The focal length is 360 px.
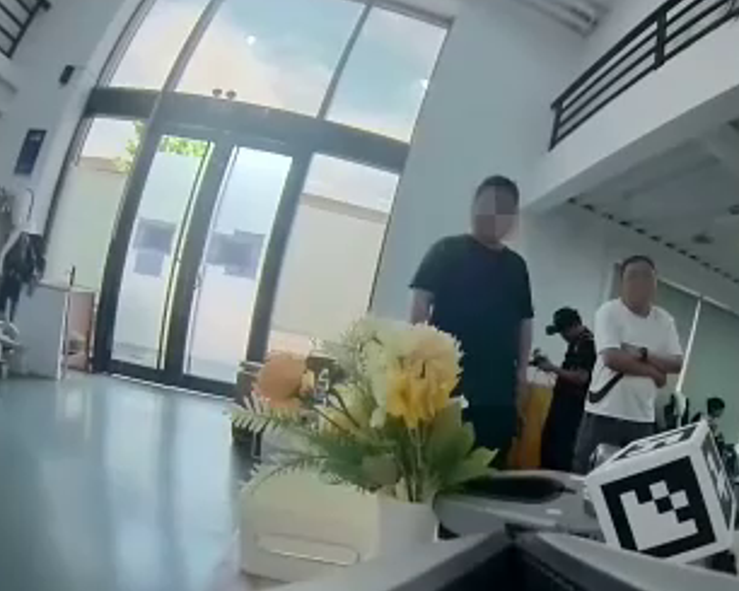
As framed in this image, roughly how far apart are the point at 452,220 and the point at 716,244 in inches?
107.96

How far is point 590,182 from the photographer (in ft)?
7.52

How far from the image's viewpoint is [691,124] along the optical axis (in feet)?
4.25

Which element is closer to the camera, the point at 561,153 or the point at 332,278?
the point at 561,153

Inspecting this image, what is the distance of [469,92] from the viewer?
10.724ft

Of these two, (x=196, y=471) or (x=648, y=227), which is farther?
(x=648, y=227)

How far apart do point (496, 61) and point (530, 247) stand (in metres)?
1.94

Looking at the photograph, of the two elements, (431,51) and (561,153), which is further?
(431,51)

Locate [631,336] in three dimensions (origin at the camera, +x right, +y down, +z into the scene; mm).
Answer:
(1192, 165, 1376)

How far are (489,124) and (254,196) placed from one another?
7.390ft

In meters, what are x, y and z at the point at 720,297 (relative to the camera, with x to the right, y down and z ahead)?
(4.250, -0.136, 3.126)

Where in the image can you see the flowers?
(377, 404)

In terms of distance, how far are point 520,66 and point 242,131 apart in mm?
2728

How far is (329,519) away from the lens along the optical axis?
395 millimetres

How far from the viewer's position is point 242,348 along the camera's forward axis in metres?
3.48

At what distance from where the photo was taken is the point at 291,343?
11.324 feet

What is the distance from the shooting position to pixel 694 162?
1.77m

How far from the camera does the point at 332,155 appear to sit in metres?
3.49
